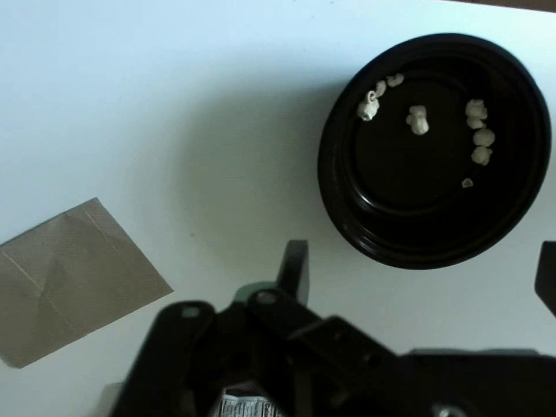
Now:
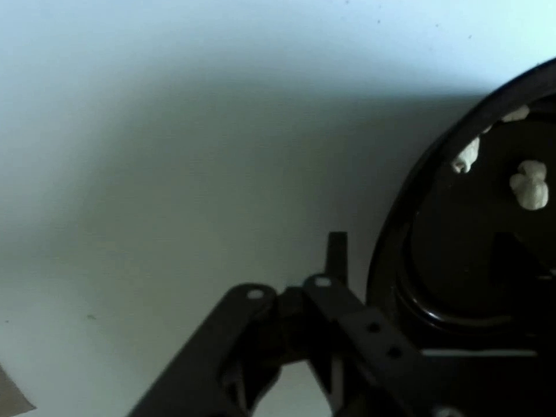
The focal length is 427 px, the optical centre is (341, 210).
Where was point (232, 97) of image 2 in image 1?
[239, 104]
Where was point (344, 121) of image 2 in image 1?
[300, 105]
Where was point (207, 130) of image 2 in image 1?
[230, 124]
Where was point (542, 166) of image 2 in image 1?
[422, 107]
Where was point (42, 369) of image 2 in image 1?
[173, 266]
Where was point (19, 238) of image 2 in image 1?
[152, 195]
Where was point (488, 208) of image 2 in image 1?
[399, 138]
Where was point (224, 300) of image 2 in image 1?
on the gripper
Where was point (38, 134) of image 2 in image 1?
[153, 141]
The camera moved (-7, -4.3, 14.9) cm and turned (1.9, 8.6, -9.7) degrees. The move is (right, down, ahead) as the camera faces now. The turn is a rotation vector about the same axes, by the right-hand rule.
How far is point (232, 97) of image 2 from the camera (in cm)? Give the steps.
In image 1: (239, 104)
Lens distortion: small
Without the rotation = (239, 104) rotated by (-1.9, -8.6, 9.7) degrees = (189, 93)
Shift in x = 189 - 232 = -43 px
Pixels from centre = 189 - 341 = -152 px
Depth = (focal length * move right - pixels from centre * move ahead) / shift = (427 * (-7) - (-152) * 14.9) / (-43) = (-2989 - (-2264.8)) / (-43) = -724.2 / (-43) = 16.8 cm
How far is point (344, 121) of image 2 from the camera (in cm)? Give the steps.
In image 1: (300, 105)
Lens distortion: small
Without the rotation = (300, 105) rotated by (-1.9, -8.6, 9.7) degrees = (252, 107)
Shift in x = 252 - 344 = -92 px
Pixels from centre = 252 - 341 = -89 px
Depth = (focal length * move right - pixels from centre * move ahead) / shift = (427 * (-7) - (-89) * 14.9) / (-92) = (-2989 - (-1326.1)) / (-92) = -1662.9 / (-92) = 18.1 cm
